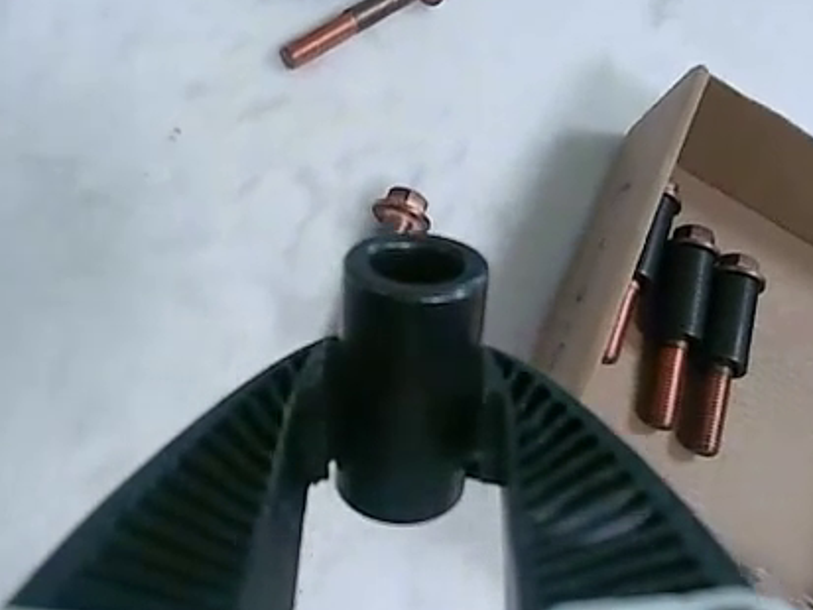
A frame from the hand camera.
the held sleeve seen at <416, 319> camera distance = 12 centimeters
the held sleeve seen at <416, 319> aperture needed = 2 centimeters
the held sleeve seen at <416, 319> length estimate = 4 centimeters
